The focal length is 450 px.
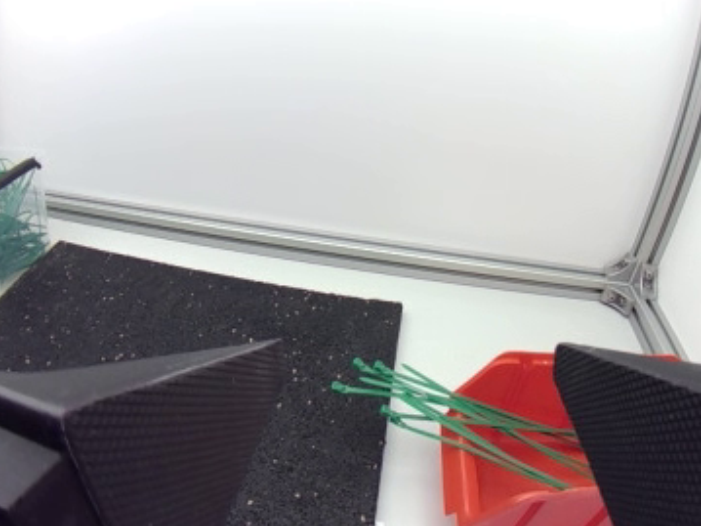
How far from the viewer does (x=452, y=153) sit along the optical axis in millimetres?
602

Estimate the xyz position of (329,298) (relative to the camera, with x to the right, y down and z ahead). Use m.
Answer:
(-0.029, 0.047, 0.595)

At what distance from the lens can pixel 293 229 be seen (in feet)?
2.287

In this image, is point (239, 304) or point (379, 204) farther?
point (379, 204)

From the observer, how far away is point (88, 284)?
579mm

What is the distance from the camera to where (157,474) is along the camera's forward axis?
6.0 centimetres

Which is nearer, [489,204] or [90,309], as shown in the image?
[90,309]

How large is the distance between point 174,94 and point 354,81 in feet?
0.960

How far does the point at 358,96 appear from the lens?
585 mm

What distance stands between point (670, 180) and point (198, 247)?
735 mm

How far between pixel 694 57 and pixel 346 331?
606 mm

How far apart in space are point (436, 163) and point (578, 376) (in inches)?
22.02

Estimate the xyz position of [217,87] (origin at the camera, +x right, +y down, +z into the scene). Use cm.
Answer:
(-20.8, -25.8, 61.3)

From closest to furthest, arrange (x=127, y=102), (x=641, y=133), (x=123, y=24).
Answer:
1. (x=641, y=133)
2. (x=123, y=24)
3. (x=127, y=102)

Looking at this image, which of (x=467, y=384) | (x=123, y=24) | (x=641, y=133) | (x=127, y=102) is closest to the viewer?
(x=467, y=384)

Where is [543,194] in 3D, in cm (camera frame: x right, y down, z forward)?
(28.3, -10.0, 60.5)

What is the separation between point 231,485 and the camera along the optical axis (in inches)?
3.25

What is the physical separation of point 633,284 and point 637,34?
0.382 metres

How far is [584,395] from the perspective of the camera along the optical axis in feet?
0.274

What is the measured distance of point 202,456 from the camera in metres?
0.073

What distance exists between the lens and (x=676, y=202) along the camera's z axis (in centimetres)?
51.5

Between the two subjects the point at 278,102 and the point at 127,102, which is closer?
the point at 278,102
